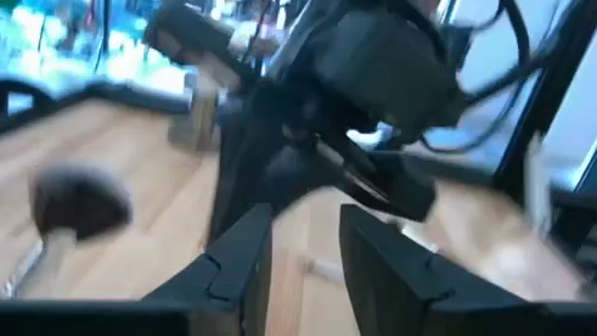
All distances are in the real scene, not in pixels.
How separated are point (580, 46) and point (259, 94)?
0.588m

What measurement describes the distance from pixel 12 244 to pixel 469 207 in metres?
0.575

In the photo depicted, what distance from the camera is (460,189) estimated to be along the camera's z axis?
0.666 meters

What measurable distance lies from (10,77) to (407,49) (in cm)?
62.7

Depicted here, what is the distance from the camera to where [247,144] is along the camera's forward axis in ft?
0.658

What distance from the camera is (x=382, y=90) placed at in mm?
169

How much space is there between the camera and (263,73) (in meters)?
0.204

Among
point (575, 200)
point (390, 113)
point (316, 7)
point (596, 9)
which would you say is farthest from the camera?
point (575, 200)

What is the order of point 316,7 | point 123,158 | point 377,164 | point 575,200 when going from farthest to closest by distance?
point 575,200 > point 123,158 > point 377,164 > point 316,7

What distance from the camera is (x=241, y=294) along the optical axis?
61 millimetres

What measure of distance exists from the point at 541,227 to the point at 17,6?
463.8cm

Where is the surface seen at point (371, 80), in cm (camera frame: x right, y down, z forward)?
(3.1, -3.7, 16.8)

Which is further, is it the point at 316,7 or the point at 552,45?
the point at 552,45

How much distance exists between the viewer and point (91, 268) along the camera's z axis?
320 mm

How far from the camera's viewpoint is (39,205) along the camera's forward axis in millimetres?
182

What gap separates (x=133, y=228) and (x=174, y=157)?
176mm

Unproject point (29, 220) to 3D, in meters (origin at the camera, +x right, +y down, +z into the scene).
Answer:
(-0.251, 0.050, 0.351)

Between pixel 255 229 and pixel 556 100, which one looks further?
pixel 556 100

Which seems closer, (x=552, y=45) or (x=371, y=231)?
(x=371, y=231)

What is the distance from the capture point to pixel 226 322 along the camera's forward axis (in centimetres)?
5.0

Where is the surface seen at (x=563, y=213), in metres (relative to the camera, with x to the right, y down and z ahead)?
(0.436, 0.075, 0.677)

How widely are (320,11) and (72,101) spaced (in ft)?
1.933

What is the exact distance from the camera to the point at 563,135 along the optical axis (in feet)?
11.382
